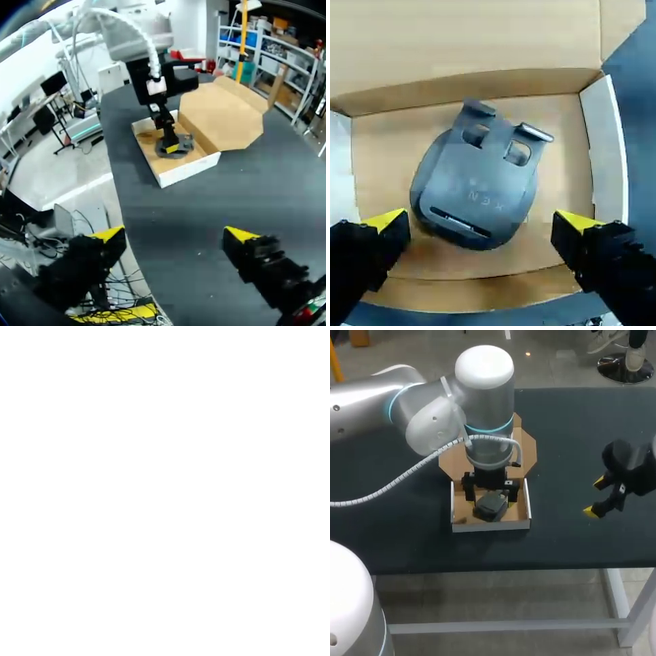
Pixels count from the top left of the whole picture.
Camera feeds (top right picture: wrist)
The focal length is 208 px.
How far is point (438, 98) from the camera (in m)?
0.136
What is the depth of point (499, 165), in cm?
12.1
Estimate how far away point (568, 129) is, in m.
0.145
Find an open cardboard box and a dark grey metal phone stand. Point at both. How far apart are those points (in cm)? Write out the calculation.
Open cardboard box: pixel (601, 155), depth ≈ 12.6 cm
Dark grey metal phone stand: pixel (475, 193), depth ≈ 12.0 cm
Gap across the image ≈ 8.9 cm
Depth gap = 12.6 - 12.0 = 0.6 cm
Total distance = √(gap across the image² + depth gap²) = √(8.9² + 0.6²) = 8.9 cm
